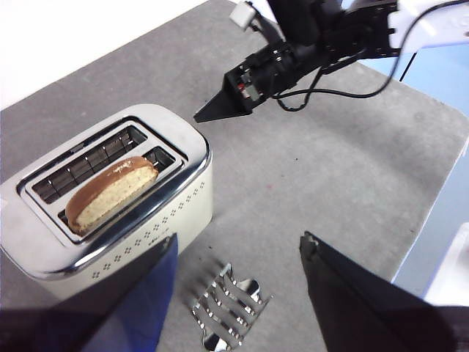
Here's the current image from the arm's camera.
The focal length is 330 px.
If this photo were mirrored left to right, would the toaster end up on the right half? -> yes
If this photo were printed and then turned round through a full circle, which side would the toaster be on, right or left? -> left
